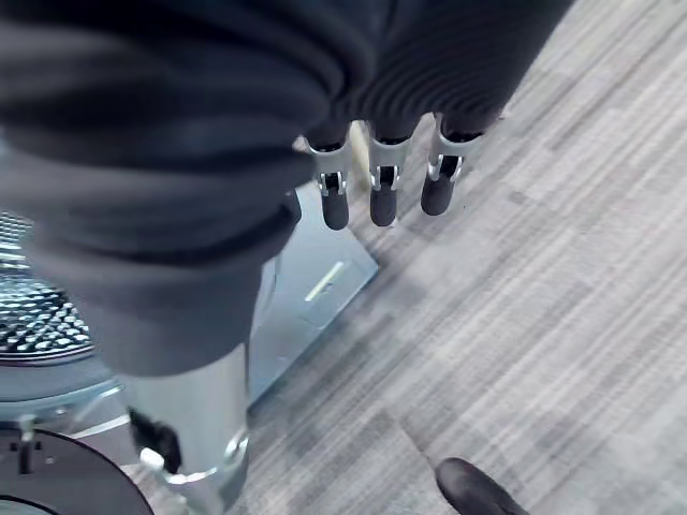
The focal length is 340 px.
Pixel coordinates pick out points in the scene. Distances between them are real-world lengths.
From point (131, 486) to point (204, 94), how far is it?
447mm

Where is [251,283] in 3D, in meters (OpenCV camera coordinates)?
(-0.013, 0.002, 0.058)

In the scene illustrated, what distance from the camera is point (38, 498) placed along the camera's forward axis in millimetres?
283

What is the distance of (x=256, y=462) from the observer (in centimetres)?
53.9

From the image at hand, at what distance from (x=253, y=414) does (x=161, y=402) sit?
0.559 meters

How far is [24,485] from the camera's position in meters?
0.276

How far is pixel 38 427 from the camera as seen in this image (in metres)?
0.296

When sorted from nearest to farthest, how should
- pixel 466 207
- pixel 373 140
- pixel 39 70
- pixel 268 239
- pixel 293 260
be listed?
pixel 39 70 → pixel 268 239 → pixel 373 140 → pixel 293 260 → pixel 466 207

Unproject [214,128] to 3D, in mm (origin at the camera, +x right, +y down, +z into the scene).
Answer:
(-14, -18, 42)

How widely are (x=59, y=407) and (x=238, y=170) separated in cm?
36.9

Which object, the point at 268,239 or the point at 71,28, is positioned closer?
the point at 71,28

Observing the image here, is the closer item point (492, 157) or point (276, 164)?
point (276, 164)

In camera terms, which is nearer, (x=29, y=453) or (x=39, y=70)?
(x=39, y=70)

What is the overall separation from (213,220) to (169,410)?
0.040 metres

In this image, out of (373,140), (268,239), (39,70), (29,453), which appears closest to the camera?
(39,70)

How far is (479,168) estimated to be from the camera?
59.6cm

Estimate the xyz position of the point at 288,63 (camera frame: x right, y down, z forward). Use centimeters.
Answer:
(-0.5, -2.7, 4.3)

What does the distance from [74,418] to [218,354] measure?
35.8 centimetres

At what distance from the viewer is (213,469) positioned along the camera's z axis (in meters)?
0.077

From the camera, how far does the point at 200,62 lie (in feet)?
0.123

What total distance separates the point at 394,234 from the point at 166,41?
0.590 meters

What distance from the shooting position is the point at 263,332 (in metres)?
0.459

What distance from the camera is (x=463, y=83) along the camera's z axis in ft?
0.195
